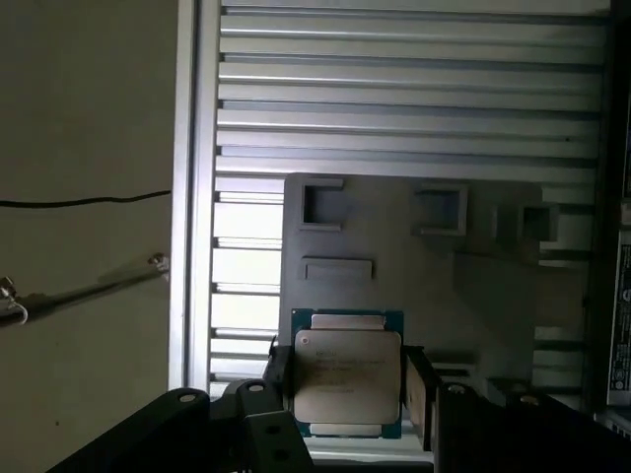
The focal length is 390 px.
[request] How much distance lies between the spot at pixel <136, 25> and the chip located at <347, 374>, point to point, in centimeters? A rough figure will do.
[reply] 133
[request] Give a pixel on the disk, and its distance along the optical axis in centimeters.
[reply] Not visible
